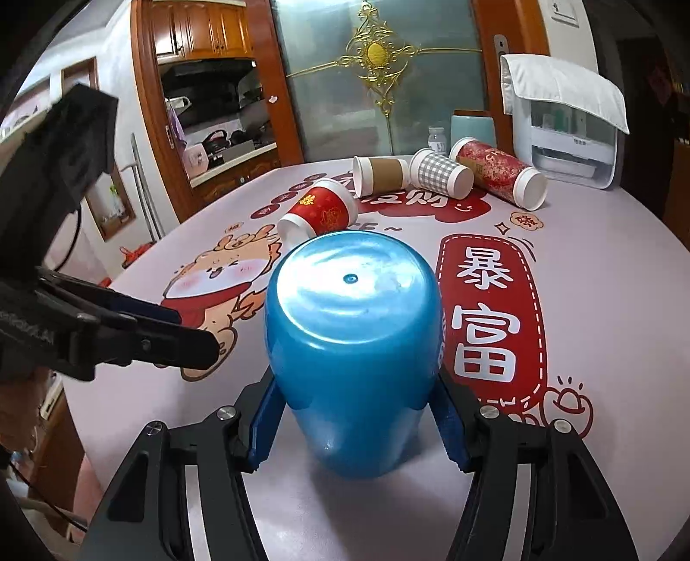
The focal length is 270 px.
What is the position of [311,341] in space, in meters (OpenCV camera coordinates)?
(-0.012, 0.011, 0.066)

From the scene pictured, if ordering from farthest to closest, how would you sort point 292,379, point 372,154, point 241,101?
point 241,101
point 372,154
point 292,379

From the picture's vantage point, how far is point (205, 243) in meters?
0.410

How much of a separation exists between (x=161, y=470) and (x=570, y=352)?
0.235 metres

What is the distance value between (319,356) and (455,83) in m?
0.815

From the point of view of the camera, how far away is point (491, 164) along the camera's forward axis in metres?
0.332

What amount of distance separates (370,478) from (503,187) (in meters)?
0.392

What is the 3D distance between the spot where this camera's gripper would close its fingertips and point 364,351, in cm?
6.8

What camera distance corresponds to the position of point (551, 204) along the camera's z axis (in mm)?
333

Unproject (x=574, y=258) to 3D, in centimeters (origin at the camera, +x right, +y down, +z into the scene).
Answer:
(24.8, -4.3, 22.5)

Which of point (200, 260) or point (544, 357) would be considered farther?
point (200, 260)

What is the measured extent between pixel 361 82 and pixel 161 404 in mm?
873

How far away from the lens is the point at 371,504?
0.106 meters

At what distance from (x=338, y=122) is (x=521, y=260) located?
2.458 ft

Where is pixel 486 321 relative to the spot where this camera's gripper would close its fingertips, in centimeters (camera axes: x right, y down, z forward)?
(9.8, -1.7, 5.8)

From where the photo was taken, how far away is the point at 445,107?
0.587 metres

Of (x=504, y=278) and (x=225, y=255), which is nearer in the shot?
(x=504, y=278)

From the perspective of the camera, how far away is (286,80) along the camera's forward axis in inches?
24.87

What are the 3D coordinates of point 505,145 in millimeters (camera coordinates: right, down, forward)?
(403, -410, 550)

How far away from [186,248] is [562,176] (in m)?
0.809

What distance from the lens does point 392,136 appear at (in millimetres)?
705

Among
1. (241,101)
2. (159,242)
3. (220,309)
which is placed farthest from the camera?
(241,101)

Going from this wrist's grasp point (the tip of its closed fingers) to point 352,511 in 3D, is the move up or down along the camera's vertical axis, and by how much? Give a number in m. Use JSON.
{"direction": "down", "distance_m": 0.075}

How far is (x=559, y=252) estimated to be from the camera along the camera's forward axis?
0.237 m

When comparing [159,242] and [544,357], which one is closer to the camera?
[544,357]

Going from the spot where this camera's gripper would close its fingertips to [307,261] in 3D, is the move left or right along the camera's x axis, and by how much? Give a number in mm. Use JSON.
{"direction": "left", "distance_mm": 17}

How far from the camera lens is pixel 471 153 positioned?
1.200ft
